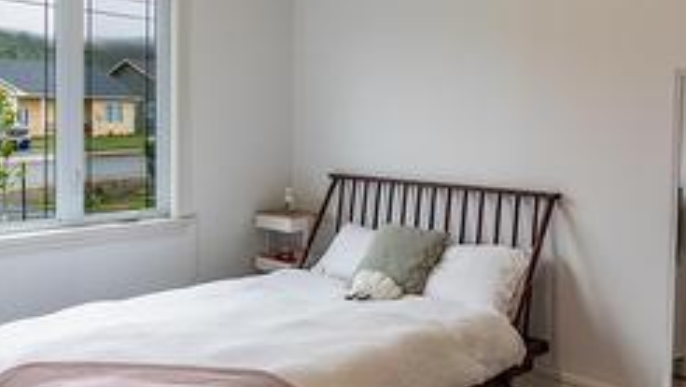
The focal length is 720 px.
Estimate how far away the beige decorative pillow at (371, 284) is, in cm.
358.8
